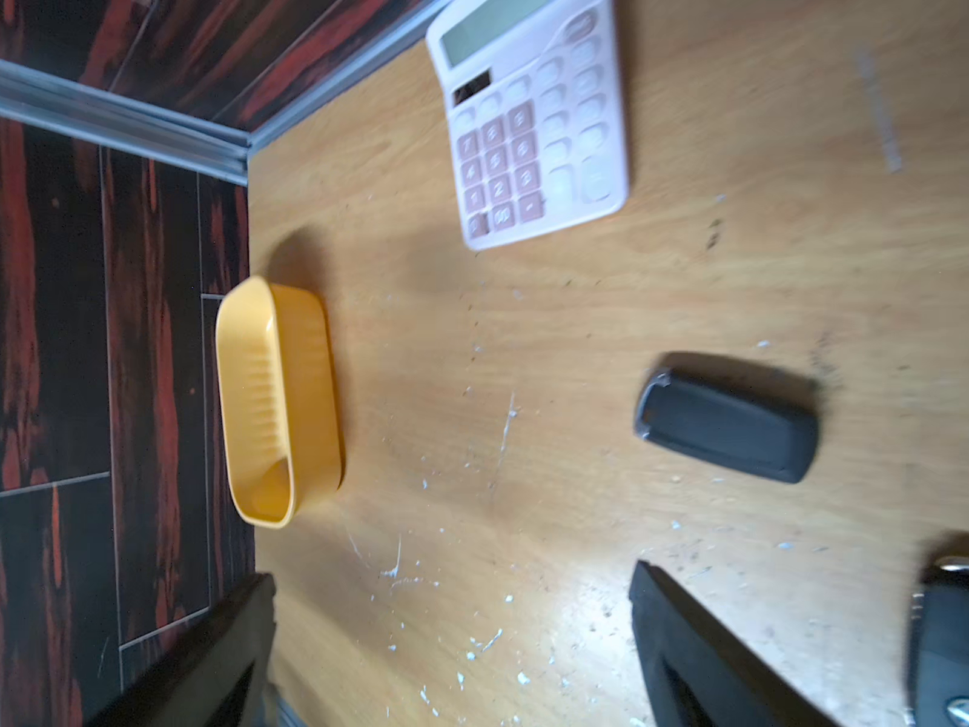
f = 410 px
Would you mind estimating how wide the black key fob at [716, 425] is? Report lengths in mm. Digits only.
34
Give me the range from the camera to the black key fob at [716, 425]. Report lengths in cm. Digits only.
19.7
